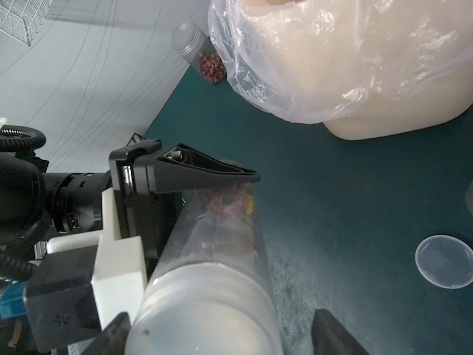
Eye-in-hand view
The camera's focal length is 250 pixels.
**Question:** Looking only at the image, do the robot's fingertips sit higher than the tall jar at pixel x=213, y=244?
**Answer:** no

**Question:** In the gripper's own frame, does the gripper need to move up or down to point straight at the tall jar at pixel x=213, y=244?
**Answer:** up

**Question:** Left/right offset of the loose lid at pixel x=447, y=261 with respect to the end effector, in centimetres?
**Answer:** 26.2 cm right

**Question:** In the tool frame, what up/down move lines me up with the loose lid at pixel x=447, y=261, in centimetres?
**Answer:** 11.7 cm down

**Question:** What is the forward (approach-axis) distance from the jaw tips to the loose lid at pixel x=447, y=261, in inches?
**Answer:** 6.4 in

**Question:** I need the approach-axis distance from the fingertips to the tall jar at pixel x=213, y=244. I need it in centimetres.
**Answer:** 1.9 cm

